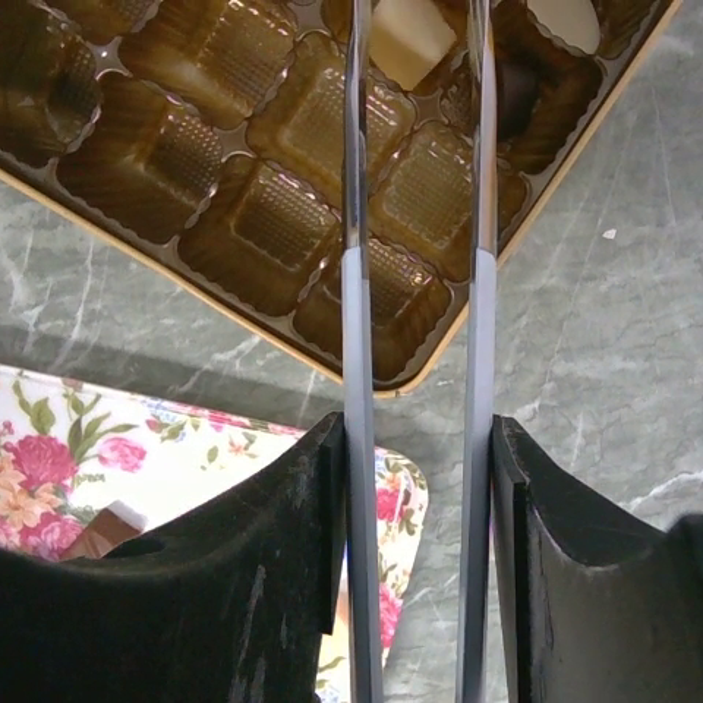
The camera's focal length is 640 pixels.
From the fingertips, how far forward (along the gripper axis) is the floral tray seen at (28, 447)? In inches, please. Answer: 2.3
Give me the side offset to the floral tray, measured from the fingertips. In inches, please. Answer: left 6.8
